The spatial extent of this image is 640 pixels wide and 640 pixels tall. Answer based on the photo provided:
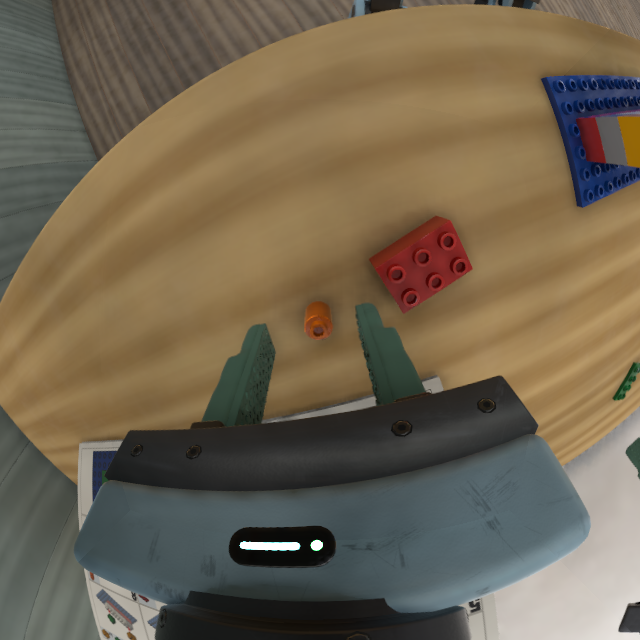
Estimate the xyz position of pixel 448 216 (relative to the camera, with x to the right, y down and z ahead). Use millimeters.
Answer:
(74, -60, 143)

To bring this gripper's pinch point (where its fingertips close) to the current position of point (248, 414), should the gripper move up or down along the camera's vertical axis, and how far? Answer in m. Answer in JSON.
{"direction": "down", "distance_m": 0.030}

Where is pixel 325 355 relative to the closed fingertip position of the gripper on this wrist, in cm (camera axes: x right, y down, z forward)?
(0.7, 1.8, 3.2)

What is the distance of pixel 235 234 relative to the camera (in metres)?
0.147

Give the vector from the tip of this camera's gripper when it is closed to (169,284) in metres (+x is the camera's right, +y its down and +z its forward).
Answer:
(-0.092, -0.028, 0.007)

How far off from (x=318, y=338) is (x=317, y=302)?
0.080 ft

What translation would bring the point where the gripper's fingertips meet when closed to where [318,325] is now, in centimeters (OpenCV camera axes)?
(0.3, -0.2, -0.5)

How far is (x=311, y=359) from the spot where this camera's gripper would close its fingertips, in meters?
0.040

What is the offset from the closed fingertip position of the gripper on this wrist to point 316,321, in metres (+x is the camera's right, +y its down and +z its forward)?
(0.002, -0.005, -0.002)

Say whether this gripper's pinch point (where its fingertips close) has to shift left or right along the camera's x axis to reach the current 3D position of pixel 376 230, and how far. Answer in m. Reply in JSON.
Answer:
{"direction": "right", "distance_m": 0.035}

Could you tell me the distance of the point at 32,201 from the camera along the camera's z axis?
413 mm

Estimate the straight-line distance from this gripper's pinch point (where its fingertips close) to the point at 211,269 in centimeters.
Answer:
7.0

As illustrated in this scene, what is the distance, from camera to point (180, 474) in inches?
2.12

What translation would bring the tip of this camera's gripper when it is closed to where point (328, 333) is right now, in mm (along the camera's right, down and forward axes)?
(8, 2, 2)

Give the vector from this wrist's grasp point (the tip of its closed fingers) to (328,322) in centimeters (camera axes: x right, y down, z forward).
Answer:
(0.8, -0.4, -0.1)

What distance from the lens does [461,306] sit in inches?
6.67

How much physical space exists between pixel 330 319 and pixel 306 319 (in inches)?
0.52

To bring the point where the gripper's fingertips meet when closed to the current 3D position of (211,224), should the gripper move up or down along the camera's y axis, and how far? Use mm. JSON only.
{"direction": "up", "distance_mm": 59}

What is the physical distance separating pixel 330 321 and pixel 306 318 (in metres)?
0.014

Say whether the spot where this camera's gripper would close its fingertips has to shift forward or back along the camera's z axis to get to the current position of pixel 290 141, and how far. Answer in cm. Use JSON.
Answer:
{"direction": "back", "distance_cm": 2.8}
